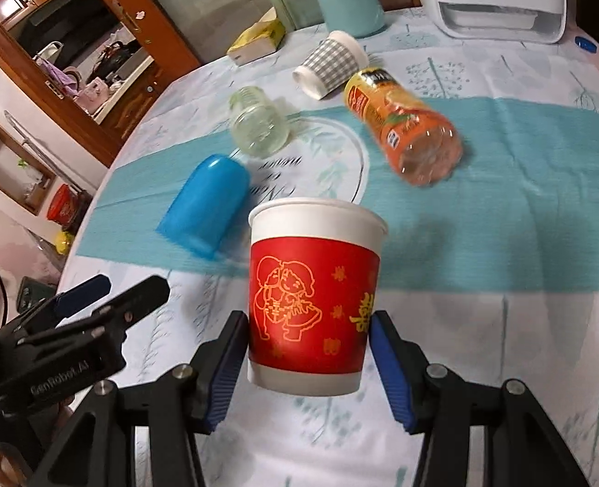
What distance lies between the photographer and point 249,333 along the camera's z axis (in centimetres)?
11.0

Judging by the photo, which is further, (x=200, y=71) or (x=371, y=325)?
(x=200, y=71)

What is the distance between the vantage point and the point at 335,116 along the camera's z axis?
312mm

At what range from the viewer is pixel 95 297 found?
0.613ft

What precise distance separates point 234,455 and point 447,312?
0.676 feet

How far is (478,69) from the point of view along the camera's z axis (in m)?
0.26

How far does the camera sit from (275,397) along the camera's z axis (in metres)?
0.20

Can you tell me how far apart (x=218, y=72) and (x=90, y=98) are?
1107 millimetres

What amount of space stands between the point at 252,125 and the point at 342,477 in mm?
341

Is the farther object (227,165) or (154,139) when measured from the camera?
(154,139)

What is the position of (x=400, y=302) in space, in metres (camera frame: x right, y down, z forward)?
(0.074, 0.044, 0.194)

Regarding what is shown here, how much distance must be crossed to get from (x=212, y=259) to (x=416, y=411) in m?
0.26

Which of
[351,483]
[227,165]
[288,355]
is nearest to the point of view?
[288,355]

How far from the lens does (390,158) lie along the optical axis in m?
0.21

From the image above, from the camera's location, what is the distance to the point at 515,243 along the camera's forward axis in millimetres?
172

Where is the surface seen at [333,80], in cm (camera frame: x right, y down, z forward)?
(4.1, -20.5, 31.0)

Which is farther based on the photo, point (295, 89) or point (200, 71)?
point (200, 71)

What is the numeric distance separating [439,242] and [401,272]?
4.0 centimetres

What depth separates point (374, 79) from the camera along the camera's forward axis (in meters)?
0.23

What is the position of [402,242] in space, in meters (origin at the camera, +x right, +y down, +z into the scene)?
(0.082, -0.001, 0.214)

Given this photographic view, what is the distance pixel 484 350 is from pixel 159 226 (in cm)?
30.3

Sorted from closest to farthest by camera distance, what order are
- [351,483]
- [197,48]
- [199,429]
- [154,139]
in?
[199,429]
[351,483]
[154,139]
[197,48]

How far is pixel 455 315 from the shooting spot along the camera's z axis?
0.17 meters
